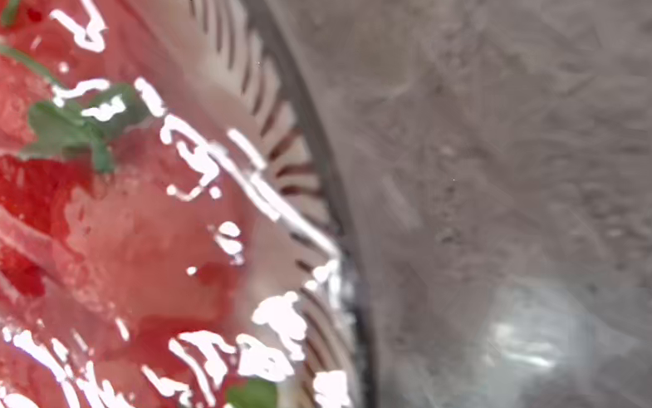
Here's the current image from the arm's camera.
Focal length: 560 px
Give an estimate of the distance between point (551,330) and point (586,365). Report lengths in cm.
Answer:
0.7
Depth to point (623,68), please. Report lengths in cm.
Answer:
9.3
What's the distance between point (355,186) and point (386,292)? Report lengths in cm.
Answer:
2.1
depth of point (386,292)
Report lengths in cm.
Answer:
11.9
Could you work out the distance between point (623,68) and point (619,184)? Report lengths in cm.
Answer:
1.6
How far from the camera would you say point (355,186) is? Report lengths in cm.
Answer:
11.5
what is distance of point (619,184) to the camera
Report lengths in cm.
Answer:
9.7
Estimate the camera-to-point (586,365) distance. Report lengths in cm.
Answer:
10.6
